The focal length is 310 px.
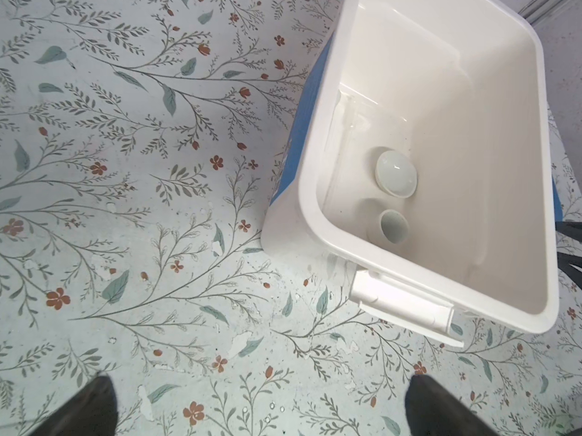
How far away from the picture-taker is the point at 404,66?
43.0cm

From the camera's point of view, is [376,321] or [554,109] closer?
[376,321]

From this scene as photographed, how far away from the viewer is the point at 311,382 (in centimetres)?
34.7

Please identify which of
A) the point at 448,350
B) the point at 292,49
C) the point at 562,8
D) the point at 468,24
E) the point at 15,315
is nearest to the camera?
the point at 15,315

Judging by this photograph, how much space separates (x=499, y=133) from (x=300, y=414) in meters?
0.36

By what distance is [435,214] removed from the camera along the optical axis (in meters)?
0.40

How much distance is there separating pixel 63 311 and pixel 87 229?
75 millimetres

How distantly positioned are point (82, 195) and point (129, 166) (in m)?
0.05

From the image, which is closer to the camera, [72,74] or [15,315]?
[15,315]

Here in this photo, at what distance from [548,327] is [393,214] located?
0.18 meters

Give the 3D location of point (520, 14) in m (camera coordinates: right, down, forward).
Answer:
(0.515, -0.431, 0.743)

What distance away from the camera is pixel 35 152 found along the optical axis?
0.29m

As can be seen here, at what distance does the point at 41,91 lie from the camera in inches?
12.18

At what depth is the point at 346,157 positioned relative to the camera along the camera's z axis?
1.464ft

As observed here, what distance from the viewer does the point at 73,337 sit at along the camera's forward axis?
0.27 m

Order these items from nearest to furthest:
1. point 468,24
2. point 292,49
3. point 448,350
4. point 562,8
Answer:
point 468,24 → point 448,350 → point 292,49 → point 562,8

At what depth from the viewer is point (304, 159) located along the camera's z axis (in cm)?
21.0

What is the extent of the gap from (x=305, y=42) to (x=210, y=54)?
155 millimetres

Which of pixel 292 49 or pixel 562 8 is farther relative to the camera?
pixel 562 8

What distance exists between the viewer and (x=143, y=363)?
0.29 m

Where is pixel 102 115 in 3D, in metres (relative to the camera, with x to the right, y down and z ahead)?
(-0.210, -0.107, 0.328)

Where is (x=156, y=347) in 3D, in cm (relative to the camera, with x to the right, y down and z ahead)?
(-13.3, 11.9, 29.4)

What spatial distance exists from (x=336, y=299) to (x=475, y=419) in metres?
0.31
